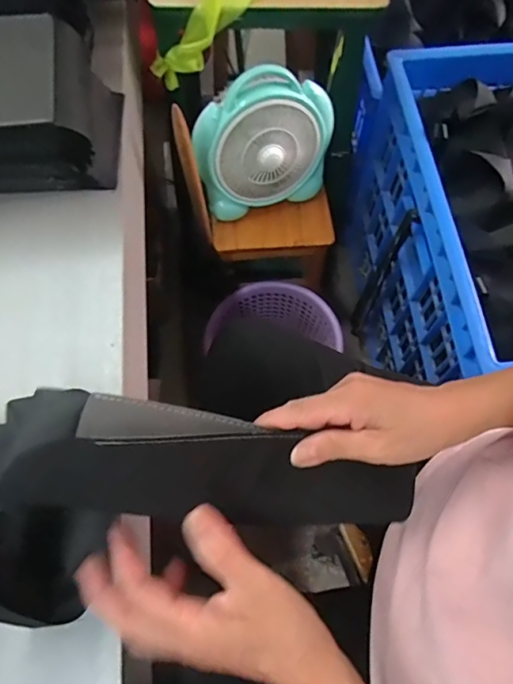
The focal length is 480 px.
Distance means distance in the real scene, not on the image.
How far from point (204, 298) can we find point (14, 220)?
1.881 ft

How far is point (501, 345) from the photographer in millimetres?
745

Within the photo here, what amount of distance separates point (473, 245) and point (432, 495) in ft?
1.421

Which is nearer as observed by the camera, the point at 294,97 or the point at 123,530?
the point at 123,530

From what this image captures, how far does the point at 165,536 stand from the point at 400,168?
0.795 meters

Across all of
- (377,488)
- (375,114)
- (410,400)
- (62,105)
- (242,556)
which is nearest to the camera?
(242,556)

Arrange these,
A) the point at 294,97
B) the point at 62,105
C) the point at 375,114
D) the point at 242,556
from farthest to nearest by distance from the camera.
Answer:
the point at 375,114 > the point at 294,97 > the point at 62,105 > the point at 242,556

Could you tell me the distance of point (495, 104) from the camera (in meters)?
0.799

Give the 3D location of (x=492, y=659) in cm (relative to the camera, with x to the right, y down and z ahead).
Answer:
(13.0, 17.5, 26.6)

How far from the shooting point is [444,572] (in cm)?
34.4

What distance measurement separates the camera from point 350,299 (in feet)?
4.078

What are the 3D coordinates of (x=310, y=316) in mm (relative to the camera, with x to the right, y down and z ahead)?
(117, -56, 1045)

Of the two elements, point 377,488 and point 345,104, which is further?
point 345,104

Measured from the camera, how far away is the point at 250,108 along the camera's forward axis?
0.781 m

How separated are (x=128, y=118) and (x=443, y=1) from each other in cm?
96.1

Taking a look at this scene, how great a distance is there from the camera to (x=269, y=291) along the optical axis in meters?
1.041

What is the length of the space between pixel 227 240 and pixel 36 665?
0.703 metres

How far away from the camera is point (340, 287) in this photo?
1312mm

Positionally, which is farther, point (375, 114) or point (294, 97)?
point (375, 114)

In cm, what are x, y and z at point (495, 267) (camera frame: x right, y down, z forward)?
(35.7, -11.2, 72.4)

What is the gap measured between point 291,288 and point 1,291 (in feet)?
2.084

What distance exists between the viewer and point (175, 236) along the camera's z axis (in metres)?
1.018

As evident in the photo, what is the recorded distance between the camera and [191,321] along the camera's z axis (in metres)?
1.012
